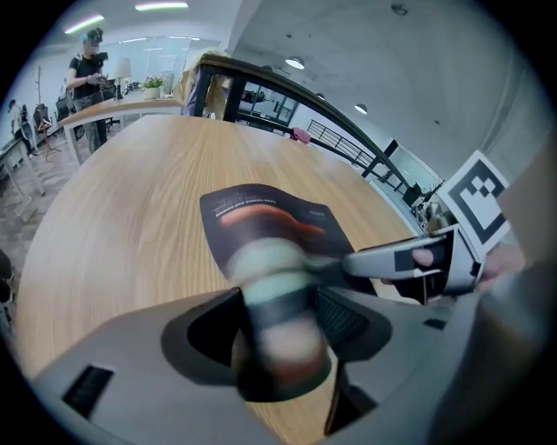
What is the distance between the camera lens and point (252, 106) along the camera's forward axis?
4468 mm

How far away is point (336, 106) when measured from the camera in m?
4.276

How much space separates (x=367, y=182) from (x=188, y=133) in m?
0.928

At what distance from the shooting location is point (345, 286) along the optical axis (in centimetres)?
14.1

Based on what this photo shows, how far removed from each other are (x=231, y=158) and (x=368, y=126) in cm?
644.0

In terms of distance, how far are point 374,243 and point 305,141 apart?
0.690 meters

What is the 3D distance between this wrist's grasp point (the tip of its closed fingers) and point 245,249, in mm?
47

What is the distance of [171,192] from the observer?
133mm

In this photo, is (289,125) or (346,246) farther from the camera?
(289,125)

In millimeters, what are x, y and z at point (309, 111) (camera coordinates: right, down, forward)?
(1413, -5113, 4858)

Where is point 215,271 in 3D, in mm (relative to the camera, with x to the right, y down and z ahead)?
(-55, 43, 103)

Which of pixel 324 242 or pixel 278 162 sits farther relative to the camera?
pixel 278 162

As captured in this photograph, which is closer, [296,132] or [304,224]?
[304,224]

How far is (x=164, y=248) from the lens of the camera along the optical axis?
94 mm

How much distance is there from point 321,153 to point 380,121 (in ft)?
19.067

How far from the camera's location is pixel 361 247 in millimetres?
218

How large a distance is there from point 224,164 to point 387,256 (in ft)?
0.867

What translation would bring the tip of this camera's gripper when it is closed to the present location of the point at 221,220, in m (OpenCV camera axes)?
(-0.067, -0.056, 0.019)

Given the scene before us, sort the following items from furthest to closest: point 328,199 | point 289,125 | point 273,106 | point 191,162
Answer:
point 289,125 > point 273,106 > point 328,199 > point 191,162

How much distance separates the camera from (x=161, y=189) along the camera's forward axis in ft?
0.422

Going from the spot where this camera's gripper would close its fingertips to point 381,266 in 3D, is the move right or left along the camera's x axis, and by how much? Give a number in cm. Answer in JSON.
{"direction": "right", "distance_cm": 8.5}

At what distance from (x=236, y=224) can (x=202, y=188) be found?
0.085 m

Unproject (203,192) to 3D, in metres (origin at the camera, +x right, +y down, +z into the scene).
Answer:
(-0.098, -0.039, 0.154)

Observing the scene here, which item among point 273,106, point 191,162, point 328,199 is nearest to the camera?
point 191,162

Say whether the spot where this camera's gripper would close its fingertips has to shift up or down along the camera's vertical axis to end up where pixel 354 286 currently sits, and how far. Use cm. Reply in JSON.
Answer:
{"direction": "down", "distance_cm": 3.0}

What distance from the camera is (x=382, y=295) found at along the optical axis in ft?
0.514

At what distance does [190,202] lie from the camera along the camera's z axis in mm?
136
